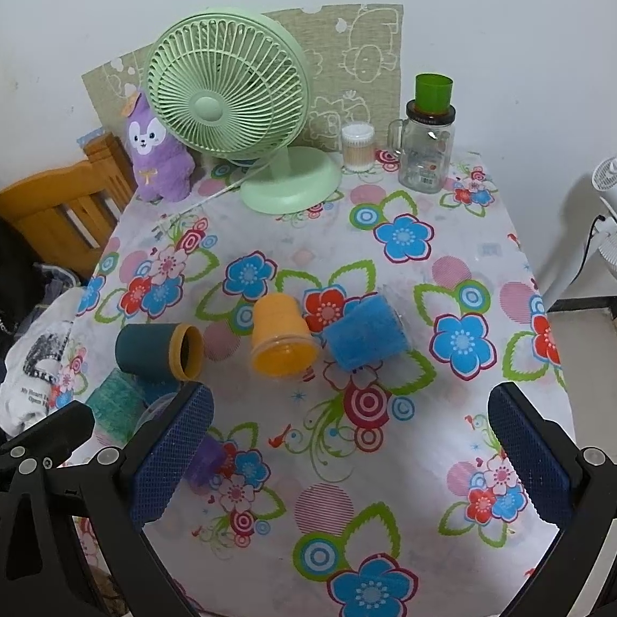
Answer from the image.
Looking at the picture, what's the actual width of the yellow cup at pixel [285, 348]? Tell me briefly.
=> I'd say 2.4 inches.
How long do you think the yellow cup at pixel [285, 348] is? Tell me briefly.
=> Looks like 3.5 inches.
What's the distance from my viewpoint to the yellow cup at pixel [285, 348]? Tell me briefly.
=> 13.1 inches, roughly.
